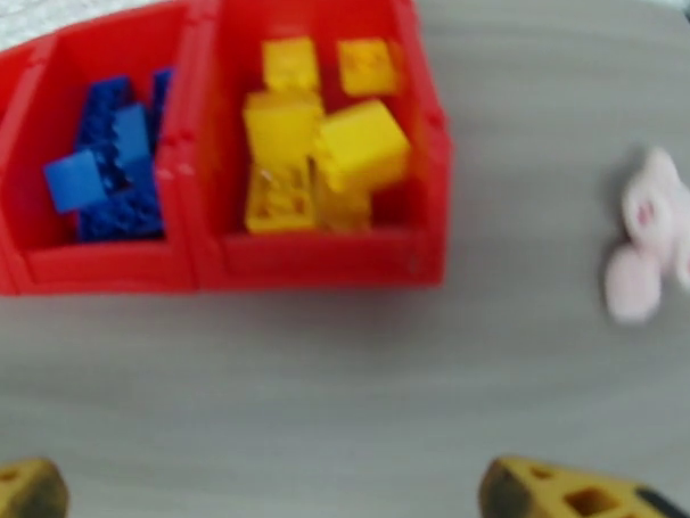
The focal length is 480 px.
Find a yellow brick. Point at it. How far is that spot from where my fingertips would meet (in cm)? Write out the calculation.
Where the fingertips would meet: at (288, 494), depth ≈ 9.0 cm
Yellow brick: at (362, 148), depth ≈ 22.9 cm
Forward = object depth - fingertip depth = 22.9 - 9.0 = 13.9 cm
Right of the fingertips ≈ 4.0 cm
Down from the fingertips ≈ -10.3 cm
Distance = √(forward² + right² + down²) = √(13.9² + 4.0² + (-10.3)²) = 17.8 cm
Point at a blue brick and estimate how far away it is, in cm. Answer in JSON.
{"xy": [75, 181], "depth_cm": 27.1}
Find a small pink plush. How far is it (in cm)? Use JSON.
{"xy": [673, 227], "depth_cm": 18.7}
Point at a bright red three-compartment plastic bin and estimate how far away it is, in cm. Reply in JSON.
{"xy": [15, 99], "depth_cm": 25.9}
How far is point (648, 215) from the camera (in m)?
0.197
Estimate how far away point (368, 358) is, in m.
0.238
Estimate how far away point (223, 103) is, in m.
0.249
